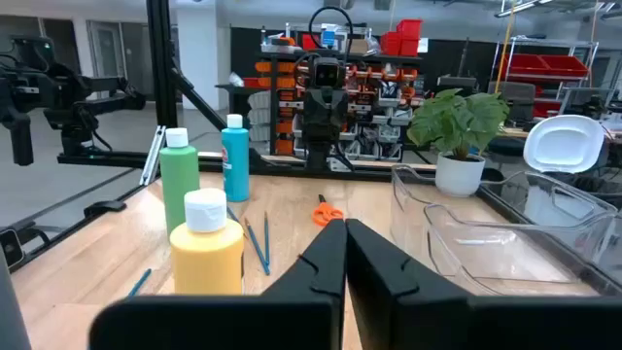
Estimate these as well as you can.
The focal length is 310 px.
Prompt: How far away from the viewer does the yellow bottle located at [206, 238] sit? Reply in plain English.
Response: 8 inches or so.

Prompt: how far do I still have to push forward to be even with the green bottle located at [180, 155]
Reply in plain English.
Response: The green bottle located at [180, 155] is 12 inches ahead.

Prompt: Must the jaws be moved left so they line up with the white cap located at [204, 200]? (yes/no)
Response: yes

Prompt: Camera view: the green bottle located at [180, 155] left or right of the gripper? Reply in plain English.
Response: Easy: left.

Prompt: how far up or down should you move the gripper, in its own frame, to line up on the yellow bottle located at [206, 238]? Reply in plain English.
Response: 2 inches down in the tool frame.

Prompt: Left or right of the gripper: the yellow bottle located at [206, 238]? Reply in plain English.
Response: Looks like left.

Prompt: how far forward along the gripper's pointing direction is the white cap located at [204, 200] relative to the finger tips
Reply in plain English.
Response: Looks like 4 inches.

